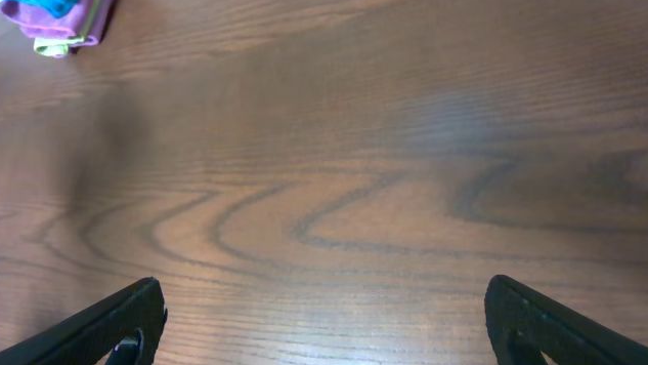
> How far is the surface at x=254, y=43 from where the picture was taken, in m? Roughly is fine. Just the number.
0.39
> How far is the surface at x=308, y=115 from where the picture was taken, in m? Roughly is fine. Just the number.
0.33
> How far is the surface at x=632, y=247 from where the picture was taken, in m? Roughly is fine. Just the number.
0.21
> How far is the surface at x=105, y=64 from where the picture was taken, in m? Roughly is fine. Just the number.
0.50
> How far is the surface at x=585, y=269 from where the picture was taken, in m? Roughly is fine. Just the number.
0.22
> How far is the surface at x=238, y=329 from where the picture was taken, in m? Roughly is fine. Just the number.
0.30
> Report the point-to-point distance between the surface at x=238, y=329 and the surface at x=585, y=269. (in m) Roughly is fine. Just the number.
0.27
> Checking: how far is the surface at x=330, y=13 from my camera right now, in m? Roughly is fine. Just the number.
0.36
